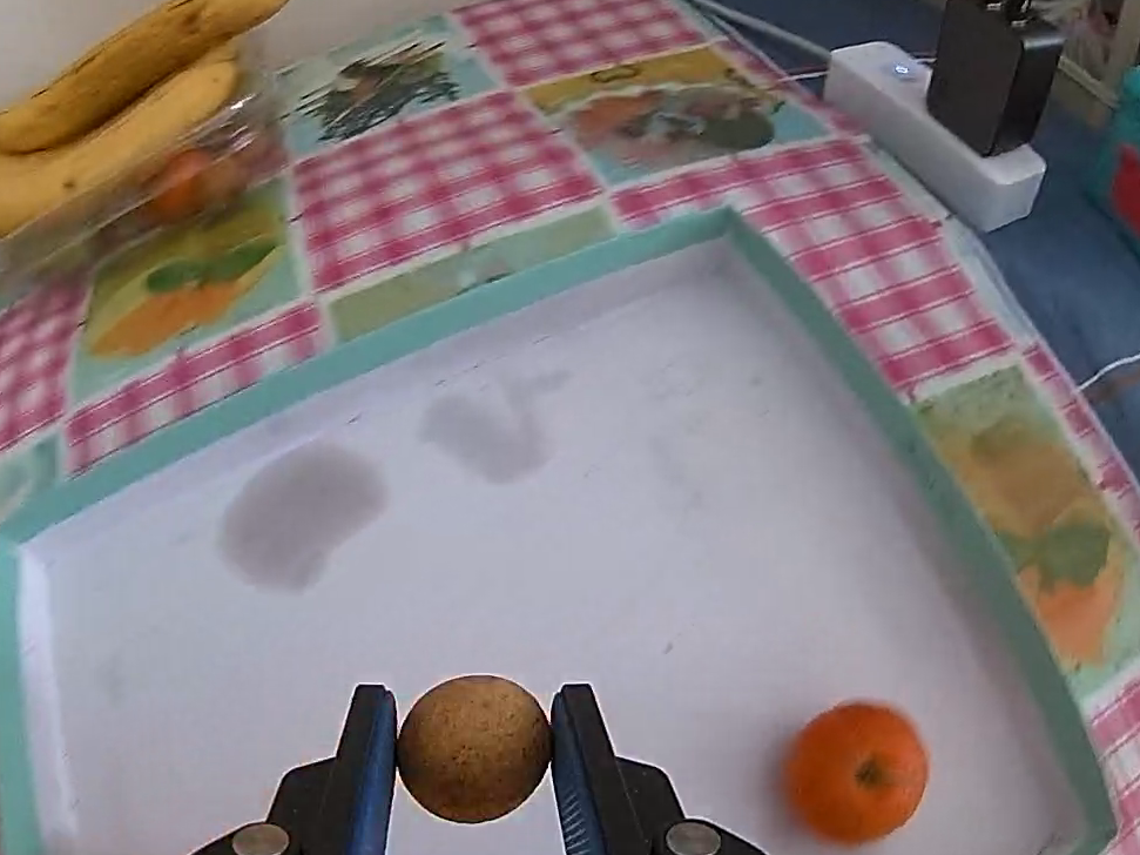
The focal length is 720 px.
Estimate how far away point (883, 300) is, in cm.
22.3
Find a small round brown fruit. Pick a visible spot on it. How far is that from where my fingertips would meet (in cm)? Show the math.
Where the fingertips would meet: at (471, 719), depth: about 12.9 cm
Small round brown fruit: at (476, 749), depth: about 10.4 cm
Forward = object depth - fingertip depth = 10.4 - 12.9 = -2.5 cm
Right of the fingertips: about 0.0 cm
Down from the fingertips: about -0.2 cm
Straight-line distance = sqrt(forward^2 + right^2 + down^2) = sqrt((-2.5)^2 + 0.0^2 + (-0.2)^2) = 2.5 cm
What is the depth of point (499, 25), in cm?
35.5
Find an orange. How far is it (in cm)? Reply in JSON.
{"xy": [857, 773], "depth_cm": 13.7}
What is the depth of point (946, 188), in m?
0.236
